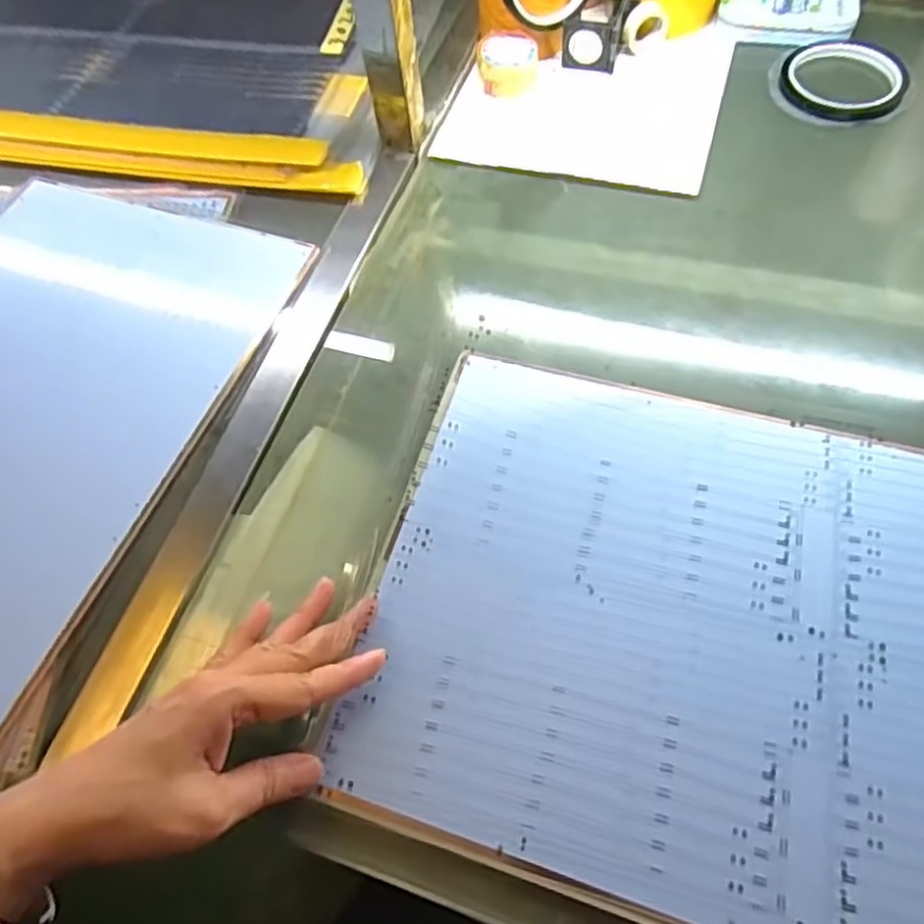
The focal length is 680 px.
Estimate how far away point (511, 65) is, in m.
0.543
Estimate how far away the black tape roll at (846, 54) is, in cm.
53.3
